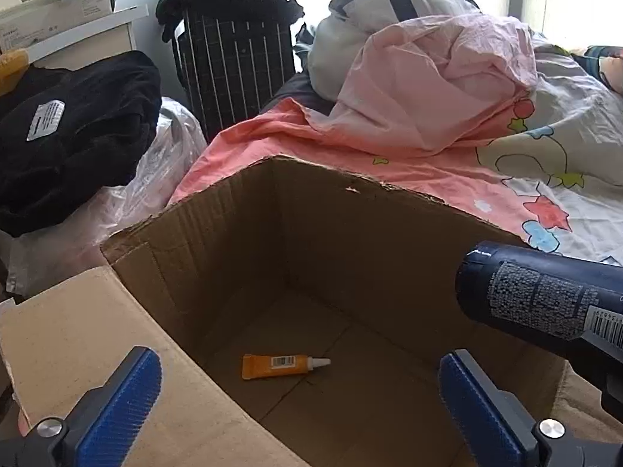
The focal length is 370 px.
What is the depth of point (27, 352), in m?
0.141
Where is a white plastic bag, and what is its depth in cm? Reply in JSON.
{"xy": [46, 257], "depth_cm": 30.7}
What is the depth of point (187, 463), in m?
0.114
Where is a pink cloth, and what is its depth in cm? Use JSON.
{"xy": [424, 82], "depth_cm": 52.0}
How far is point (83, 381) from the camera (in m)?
0.136
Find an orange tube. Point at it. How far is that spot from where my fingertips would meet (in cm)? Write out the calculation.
Where the fingertips would meet: at (298, 346), depth ≈ 13.1 cm
Orange tube: at (255, 365), depth ≈ 30.9 cm
Ahead = object depth - fingertip depth = 30.9 - 13.1 = 17.8 cm
Right of the fingertips ≈ -3.8 cm
Down from the fingertips ≈ 6.5 cm
Total distance = √(ahead² + right² + down²) = √(17.8² + (-3.8)² + 6.5²) = 19.3 cm
